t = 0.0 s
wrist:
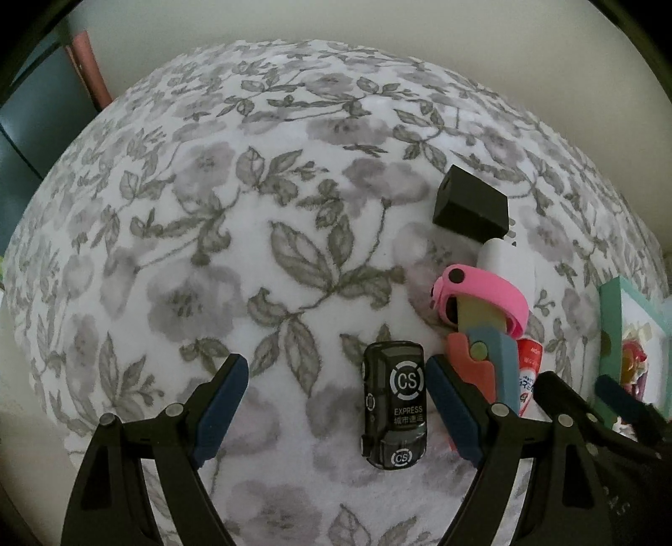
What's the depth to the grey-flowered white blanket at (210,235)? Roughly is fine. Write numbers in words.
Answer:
sixteen centimetres
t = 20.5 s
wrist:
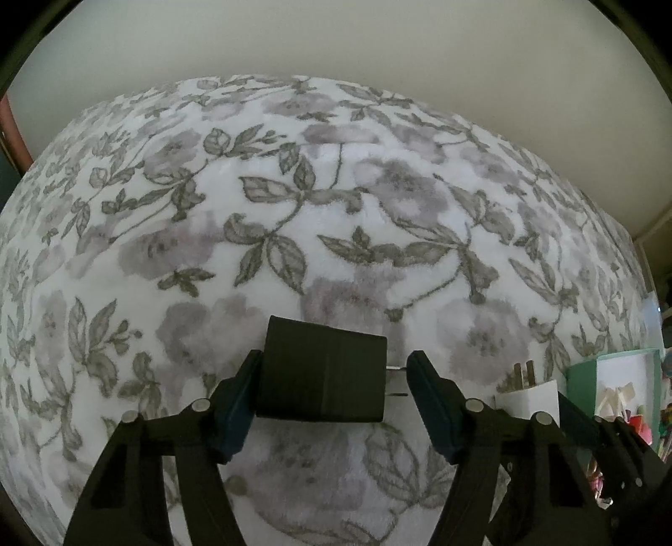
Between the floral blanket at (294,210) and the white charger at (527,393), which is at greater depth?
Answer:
the floral blanket
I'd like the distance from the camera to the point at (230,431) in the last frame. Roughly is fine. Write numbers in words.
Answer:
seven centimetres
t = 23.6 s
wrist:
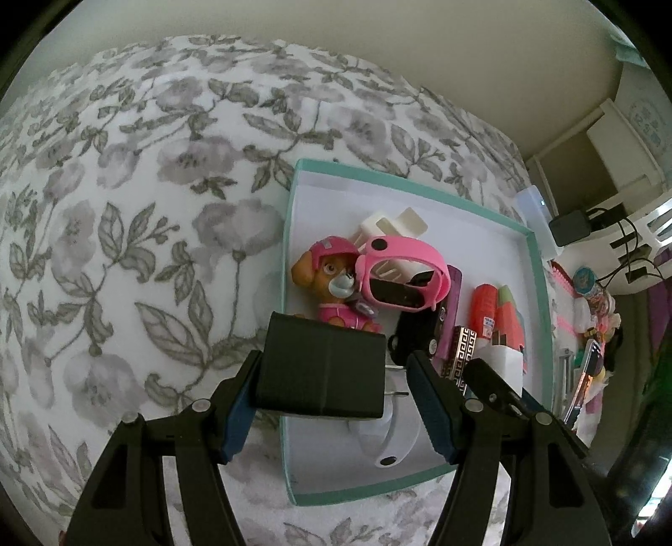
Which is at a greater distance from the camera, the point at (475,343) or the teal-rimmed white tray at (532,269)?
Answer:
the teal-rimmed white tray at (532,269)
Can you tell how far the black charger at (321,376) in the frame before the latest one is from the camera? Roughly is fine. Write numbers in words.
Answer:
ten centimetres
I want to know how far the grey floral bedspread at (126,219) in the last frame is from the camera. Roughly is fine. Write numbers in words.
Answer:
fifteen centimetres
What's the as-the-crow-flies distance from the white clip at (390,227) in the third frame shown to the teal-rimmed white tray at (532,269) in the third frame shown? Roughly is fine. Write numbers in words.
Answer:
twenty-two centimetres
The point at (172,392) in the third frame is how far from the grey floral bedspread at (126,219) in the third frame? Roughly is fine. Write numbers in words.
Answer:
thirteen centimetres
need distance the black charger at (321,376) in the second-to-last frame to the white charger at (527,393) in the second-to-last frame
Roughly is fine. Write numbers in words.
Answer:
eleven centimetres
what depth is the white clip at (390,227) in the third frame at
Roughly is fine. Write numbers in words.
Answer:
eighteen centimetres
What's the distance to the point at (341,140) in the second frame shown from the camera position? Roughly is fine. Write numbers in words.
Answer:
nineteen centimetres
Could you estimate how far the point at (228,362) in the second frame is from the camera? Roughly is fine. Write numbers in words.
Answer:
twelve centimetres
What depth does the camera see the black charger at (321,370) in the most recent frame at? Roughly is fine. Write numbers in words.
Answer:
ten centimetres
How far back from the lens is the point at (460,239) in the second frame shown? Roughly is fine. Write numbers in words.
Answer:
sixteen centimetres
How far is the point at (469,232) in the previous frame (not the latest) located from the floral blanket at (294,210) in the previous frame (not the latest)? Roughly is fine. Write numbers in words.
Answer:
twelve centimetres
